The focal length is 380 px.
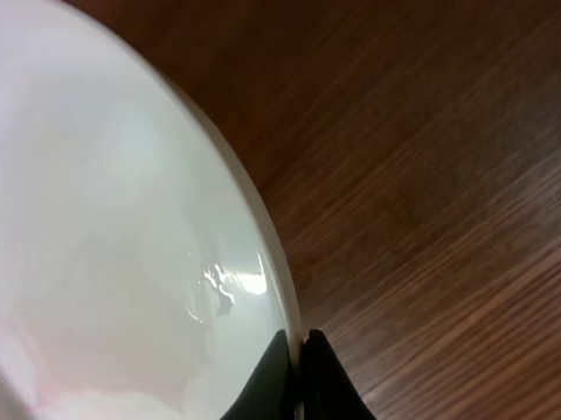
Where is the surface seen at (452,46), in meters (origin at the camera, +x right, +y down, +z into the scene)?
(0.071, -0.068, 0.151)

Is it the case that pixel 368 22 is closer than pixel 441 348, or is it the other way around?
pixel 368 22

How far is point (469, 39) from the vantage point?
0.491ft

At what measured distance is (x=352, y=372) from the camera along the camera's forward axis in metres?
0.190

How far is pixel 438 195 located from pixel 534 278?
58 millimetres

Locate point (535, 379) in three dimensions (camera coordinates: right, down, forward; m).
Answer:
(0.121, 0.081, 0.172)

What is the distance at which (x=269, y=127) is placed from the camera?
0.570ft

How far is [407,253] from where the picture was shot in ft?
0.566

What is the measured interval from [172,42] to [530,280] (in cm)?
19.5

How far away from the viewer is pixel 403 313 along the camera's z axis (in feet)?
0.588

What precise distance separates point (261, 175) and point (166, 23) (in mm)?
81

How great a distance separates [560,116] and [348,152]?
87 millimetres

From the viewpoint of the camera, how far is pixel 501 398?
17.8cm

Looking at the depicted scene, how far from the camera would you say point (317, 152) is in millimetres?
171

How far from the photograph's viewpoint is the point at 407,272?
174mm

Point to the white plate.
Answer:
(82, 233)

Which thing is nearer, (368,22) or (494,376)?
(368,22)
